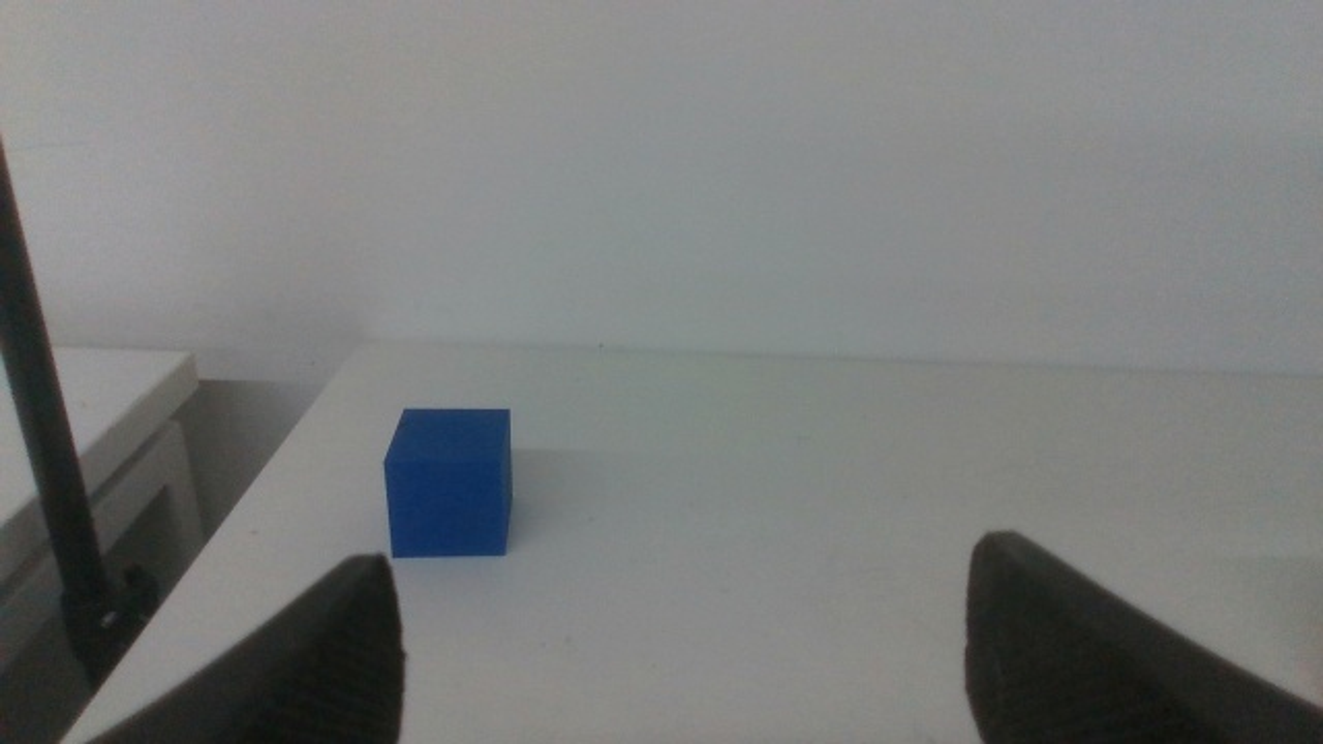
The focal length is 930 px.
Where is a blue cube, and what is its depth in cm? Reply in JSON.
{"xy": [447, 457], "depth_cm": 41.8}
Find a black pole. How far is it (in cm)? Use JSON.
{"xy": [108, 616], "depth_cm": 47.4}
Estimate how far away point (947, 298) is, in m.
0.635
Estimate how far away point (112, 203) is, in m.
0.629
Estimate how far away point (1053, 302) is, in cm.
63.4
